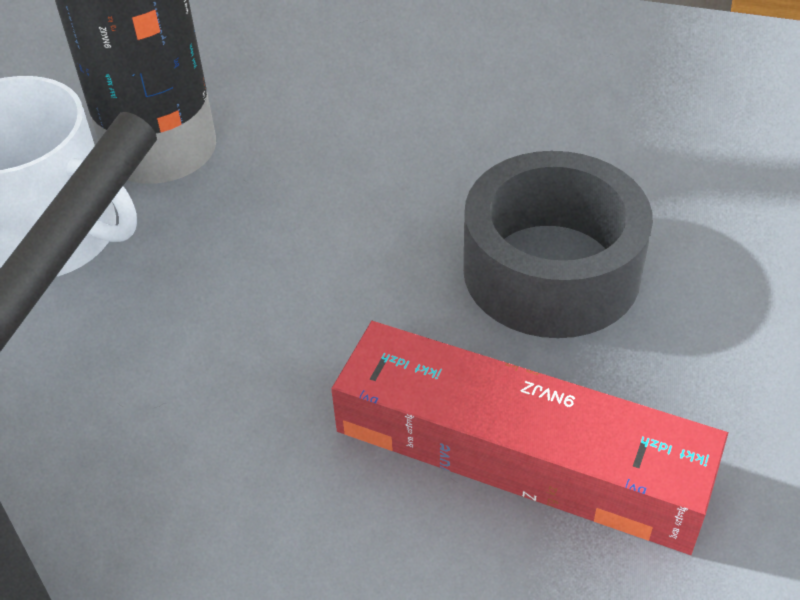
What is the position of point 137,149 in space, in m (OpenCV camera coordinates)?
(-0.125, -0.072, 0.514)

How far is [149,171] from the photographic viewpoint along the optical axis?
2.275 ft

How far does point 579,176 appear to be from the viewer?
2.064ft

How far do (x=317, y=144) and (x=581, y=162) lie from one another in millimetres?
188

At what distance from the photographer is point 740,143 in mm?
711

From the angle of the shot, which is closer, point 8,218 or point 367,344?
point 367,344

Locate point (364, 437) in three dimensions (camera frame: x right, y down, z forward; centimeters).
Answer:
(-1.8, 7.1, 55.8)

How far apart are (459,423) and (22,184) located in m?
0.276

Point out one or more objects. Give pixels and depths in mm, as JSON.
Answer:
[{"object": "box", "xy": [531, 434], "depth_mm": 514}, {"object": "mug", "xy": [36, 183], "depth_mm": 596}]

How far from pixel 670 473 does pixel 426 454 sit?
0.397 feet

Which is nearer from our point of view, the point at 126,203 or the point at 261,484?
the point at 261,484

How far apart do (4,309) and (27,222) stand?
15.8cm

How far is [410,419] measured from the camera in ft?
1.731

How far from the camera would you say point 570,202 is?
647mm

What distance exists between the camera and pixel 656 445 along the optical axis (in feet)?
1.667

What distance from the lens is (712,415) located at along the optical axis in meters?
0.566

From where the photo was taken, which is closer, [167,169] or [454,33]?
[167,169]

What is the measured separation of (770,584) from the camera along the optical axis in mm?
502
